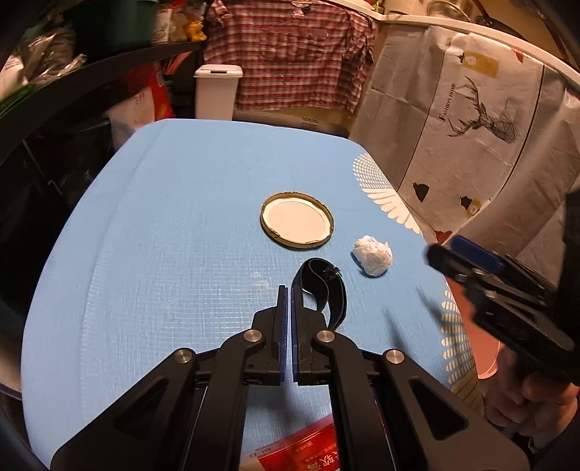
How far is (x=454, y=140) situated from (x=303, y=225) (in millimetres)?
528

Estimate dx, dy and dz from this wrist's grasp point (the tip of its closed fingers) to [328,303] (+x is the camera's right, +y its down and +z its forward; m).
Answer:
(0.030, 0.018, 0.037)

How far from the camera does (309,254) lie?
0.710 ft

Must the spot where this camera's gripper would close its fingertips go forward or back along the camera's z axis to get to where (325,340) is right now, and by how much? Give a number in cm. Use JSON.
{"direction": "back", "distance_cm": 5.6}

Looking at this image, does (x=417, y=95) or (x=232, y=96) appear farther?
(x=232, y=96)

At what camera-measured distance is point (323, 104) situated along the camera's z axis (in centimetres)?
99.9

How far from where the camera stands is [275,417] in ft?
0.375

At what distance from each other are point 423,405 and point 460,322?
0.224 metres

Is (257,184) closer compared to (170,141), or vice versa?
(257,184)

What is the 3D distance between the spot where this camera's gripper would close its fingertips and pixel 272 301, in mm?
52

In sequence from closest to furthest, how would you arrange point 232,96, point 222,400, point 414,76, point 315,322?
1. point 222,400
2. point 315,322
3. point 414,76
4. point 232,96

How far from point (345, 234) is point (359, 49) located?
106.1 cm

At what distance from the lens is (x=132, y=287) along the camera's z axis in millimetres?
146

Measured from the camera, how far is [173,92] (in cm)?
78.0

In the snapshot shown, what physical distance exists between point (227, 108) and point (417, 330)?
38.25 inches

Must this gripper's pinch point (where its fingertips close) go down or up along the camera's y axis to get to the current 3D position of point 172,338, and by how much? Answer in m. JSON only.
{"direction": "down", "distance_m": 0.040}

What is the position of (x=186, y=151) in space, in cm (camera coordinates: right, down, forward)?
(-15.0, -12.2, 28.3)

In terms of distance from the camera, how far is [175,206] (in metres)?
0.213

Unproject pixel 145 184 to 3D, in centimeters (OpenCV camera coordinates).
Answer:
(-17.4, -6.2, 22.2)

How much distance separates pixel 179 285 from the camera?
0.162 meters

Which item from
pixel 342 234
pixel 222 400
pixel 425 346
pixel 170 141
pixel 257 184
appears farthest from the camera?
pixel 170 141

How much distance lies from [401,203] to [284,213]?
20.3cm

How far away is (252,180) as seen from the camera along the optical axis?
27.1 centimetres

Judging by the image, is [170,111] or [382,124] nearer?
[170,111]

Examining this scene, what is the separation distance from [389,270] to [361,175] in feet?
0.618

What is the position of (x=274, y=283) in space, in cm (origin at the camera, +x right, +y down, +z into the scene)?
(-1.3, 4.1, 18.7)

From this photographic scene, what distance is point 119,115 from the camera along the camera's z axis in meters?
0.321
